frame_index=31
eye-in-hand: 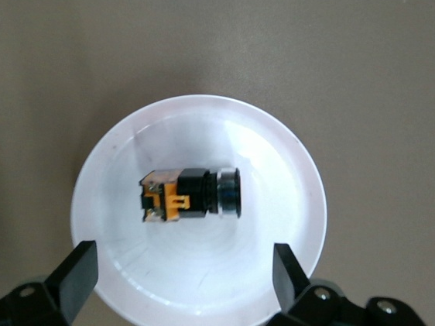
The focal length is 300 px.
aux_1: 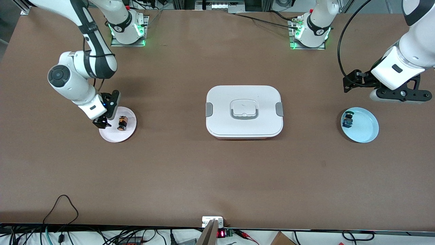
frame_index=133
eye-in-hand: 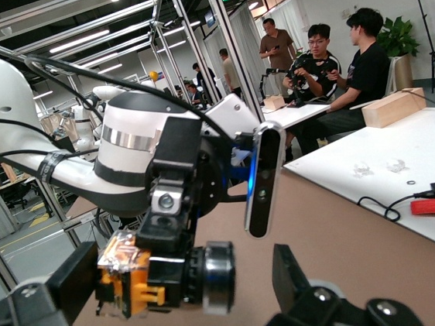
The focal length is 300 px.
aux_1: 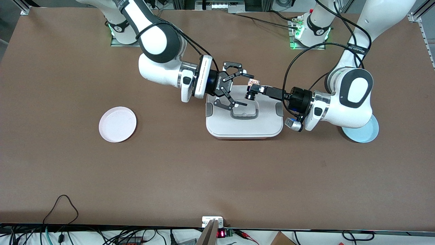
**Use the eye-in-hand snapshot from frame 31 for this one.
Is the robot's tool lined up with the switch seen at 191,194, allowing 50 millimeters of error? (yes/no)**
Yes.

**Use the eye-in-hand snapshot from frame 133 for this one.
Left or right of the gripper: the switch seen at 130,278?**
Left.

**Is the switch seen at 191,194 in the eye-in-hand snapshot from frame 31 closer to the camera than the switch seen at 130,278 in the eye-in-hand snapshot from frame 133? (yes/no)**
No.

